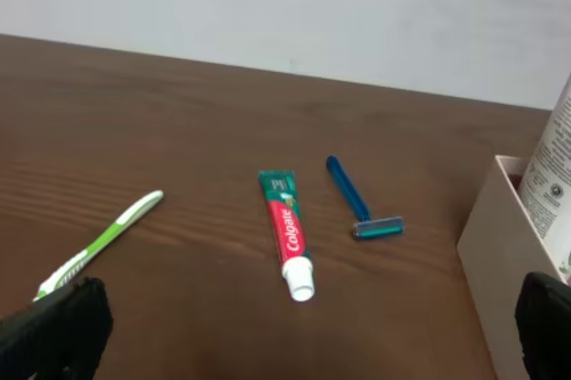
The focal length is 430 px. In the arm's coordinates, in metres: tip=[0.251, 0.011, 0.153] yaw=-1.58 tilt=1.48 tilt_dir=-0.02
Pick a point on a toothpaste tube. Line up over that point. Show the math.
Toothpaste tube: at (275, 178)
Going straight down, the gripper lands: below the image
Gap right in the image ≈ -0.006 m
Gap up in the image ≈ 0.255 m
Image right, in the arm's axes = (cos(yaw), sin(yaw)) = (cos(-1.58), sin(-1.58)) = (-0.009, -1.000)
Image up, in the arm's axes = (-sin(yaw), cos(yaw)) = (1.000, -0.009)
Move = gap right × image right + gap up × image up = -0.006 × (-0.009, -1.000) + 0.255 × (1.000, -0.009) = (0.255, 0.004) m
New position = tip + move = (0.251, 0.011) + (0.255, 0.004) = (0.506, 0.015) m
Length of the move = √(0.255² + 0.004²) = 0.255 m
Lined up before moving (within 0.02 m)? 0.255 ≥ 0.02, so no
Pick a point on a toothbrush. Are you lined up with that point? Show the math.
Toothbrush: at (68, 270)
Going straight down, the gripper lands: below the image
Gap right in the image ≈ -0.139 m
Gap up in the image ≈ 0.138 m
Image right, in the arm's axes = (cos(yaw), sin(yaw)) = (cos(-1.58), sin(-1.58)) = (-0.009, -1.000)
Image up, in the arm's axes = (-sin(yaw), cos(yaw)) = (1.000, -0.009)
Move = gap right × image right + gap up × image up = -0.139 × (-0.009, -1.000) + 0.138 × (1.000, -0.009) = (0.139, 0.138) m
New position = tip + move = (0.251, 0.011) + (0.139, 0.138) = (0.390, 0.149) m
Length of the move = √(0.139² + 0.138²) = 0.196 m
Lined up (within 0.02 m)? 0.196 ≥ 0.02, so no
